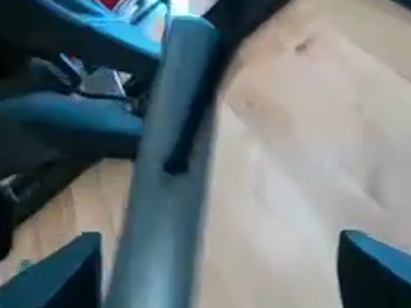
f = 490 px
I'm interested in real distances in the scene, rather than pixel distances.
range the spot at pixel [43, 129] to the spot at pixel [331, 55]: 38.8cm
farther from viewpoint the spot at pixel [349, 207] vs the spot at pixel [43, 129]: the spot at pixel [349, 207]
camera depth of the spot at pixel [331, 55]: 48.8cm
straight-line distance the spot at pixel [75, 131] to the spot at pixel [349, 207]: 27.9cm
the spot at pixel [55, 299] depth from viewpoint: 7.1cm
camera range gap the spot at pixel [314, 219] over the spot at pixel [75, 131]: 24.1cm
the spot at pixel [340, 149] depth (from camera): 41.8cm
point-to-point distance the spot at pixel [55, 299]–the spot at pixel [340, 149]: 37.3cm
